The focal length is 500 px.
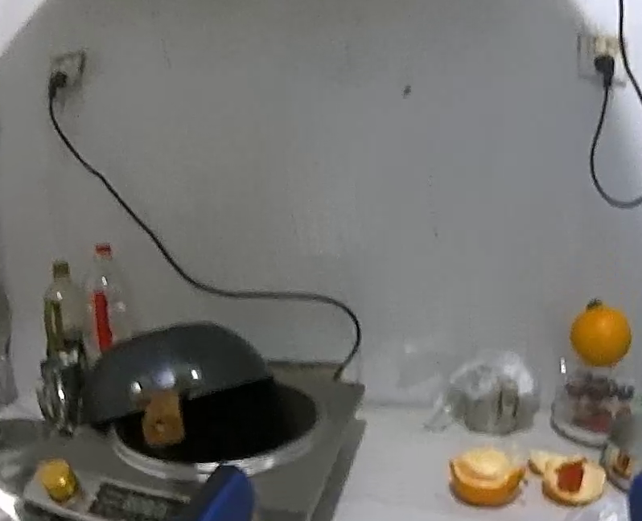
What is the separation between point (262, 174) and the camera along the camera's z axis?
83.0 cm

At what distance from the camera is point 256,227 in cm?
84.0

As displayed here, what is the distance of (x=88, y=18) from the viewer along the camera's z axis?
0.861 metres

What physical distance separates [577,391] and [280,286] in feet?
1.687

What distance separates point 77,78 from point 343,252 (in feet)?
2.170

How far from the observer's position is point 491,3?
0.737 metres

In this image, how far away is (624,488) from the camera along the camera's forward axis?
19.25 inches

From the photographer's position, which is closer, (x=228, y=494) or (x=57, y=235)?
(x=228, y=494)

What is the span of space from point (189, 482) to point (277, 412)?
0.168 m

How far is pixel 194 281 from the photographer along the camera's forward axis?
0.865 meters

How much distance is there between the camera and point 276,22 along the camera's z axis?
801 mm

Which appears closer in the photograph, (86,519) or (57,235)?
(86,519)

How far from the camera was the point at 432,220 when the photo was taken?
2.593ft

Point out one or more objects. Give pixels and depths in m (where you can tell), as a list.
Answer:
- whole orange [601, 336]: 0.613 m
- white counter [409, 502]: 0.532 m
- glass jar [592, 402]

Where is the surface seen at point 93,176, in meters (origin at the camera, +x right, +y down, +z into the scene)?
(-0.447, -0.173, 0.882)

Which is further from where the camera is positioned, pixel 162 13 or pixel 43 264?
pixel 43 264

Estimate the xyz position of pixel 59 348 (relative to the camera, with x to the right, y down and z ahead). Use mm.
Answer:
(-497, 139, 819)

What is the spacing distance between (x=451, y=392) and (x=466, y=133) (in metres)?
0.425
